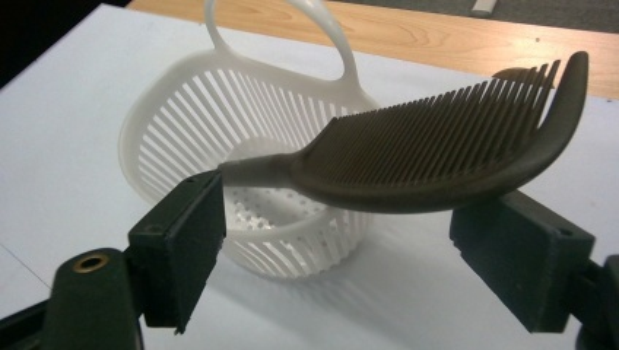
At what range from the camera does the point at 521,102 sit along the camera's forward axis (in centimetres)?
8.6

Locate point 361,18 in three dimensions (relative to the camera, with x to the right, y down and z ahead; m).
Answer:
(0.058, -0.175, 0.353)

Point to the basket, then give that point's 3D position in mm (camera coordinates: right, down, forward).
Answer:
[175,115], at (-84, -37, 201)

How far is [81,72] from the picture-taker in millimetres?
379

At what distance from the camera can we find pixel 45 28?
86.4 centimetres

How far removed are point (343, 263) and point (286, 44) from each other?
0.233 m

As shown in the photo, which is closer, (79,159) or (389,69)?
(389,69)

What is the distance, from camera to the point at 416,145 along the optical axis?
0.103 meters

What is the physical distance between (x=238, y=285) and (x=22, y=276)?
7.18 inches

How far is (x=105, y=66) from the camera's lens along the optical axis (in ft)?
1.231

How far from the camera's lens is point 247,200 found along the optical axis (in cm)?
23.9

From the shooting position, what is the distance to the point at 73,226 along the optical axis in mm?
263

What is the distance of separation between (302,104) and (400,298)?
126mm

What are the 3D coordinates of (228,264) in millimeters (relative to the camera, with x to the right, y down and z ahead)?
(-55, 62, 217)

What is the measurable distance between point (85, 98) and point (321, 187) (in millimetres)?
355

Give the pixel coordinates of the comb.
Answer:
(438, 156)

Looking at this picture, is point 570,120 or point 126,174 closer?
point 570,120

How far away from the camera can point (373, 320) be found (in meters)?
0.183

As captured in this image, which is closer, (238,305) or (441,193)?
(441,193)
